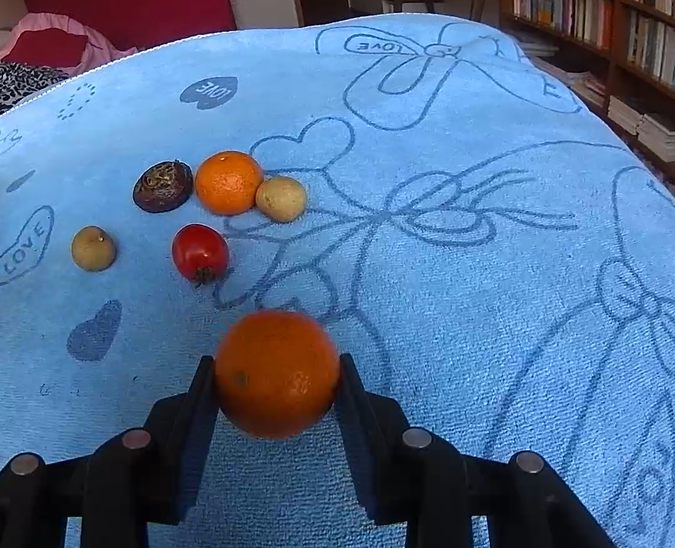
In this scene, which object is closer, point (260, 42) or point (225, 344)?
point (225, 344)

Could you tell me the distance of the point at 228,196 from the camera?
0.202m

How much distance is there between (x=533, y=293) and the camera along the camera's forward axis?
16.4 cm

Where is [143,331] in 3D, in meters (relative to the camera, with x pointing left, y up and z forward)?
(0.091, -0.028, 0.164)

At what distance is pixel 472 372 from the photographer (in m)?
0.143

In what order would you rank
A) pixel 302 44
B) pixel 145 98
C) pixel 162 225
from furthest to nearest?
pixel 302 44
pixel 145 98
pixel 162 225

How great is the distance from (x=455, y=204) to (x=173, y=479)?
0.629 feet

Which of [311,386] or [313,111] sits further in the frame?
[313,111]

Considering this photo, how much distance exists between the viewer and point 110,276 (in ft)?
0.620

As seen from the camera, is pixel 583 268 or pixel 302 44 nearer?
pixel 583 268

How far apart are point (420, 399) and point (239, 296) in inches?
3.68

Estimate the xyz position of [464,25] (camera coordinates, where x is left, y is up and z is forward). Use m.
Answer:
(-0.173, 0.307, 0.394)

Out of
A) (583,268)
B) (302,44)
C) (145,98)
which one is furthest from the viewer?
(302,44)

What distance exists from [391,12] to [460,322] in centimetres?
348.4

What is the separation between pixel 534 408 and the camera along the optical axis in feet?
0.425

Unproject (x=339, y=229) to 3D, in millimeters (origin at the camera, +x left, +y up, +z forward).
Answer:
(-1, 23, 198)

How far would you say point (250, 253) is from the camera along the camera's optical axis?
192mm

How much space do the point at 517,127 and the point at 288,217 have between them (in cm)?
19.7

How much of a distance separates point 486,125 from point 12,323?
35.1 cm

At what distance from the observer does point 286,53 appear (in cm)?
39.4

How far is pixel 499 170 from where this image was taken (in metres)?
0.226

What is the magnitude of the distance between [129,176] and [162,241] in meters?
0.090

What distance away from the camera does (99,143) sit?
29.7 cm
